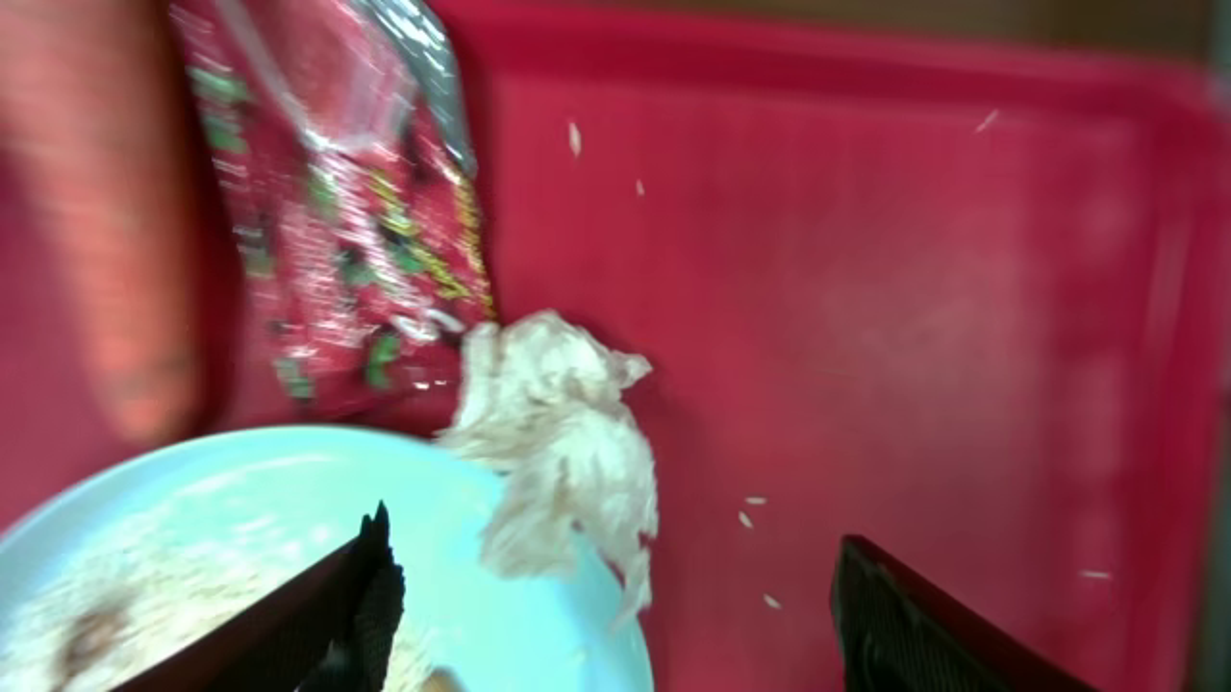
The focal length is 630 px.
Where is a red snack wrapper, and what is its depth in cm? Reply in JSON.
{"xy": [339, 212], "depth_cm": 16.0}
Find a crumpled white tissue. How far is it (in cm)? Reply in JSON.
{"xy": [558, 452], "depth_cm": 15.8}
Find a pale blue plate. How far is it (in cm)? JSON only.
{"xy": [289, 485], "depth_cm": 16.7}
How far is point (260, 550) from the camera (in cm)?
17.1
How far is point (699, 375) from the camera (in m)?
0.201
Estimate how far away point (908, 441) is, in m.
0.223
